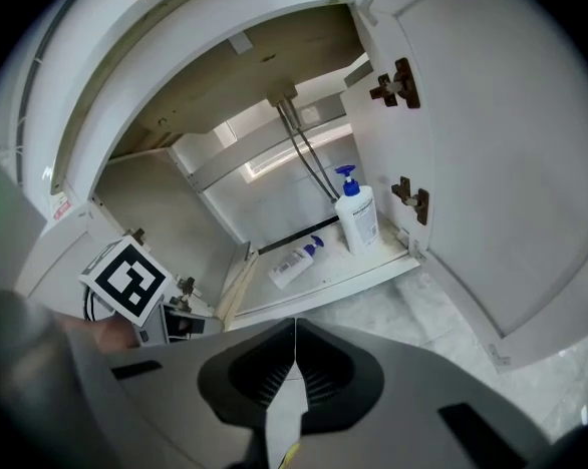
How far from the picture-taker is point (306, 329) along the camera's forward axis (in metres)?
0.084

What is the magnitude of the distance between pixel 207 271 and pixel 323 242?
384 millimetres

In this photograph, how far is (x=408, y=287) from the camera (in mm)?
403

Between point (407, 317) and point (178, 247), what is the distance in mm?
700

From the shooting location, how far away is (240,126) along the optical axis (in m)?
0.566

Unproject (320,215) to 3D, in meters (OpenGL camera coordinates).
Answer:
(0.131, 0.092, -0.739)

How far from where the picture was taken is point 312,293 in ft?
1.097

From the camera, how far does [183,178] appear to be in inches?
19.53

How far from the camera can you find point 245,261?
55.4cm

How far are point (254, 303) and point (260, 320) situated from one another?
2.03 inches

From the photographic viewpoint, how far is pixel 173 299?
0.294m

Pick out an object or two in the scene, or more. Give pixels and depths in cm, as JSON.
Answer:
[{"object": "white pump bottle", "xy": [358, 215], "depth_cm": 28.2}]

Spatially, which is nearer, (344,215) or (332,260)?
(344,215)

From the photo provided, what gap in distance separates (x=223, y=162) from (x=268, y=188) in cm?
21.1

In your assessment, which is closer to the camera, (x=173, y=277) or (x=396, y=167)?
(x=396, y=167)

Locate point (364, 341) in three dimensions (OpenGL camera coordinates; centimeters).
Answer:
(3.7, -5.7, -6.5)

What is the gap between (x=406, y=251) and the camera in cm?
28.9

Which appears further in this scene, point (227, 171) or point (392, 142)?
point (227, 171)
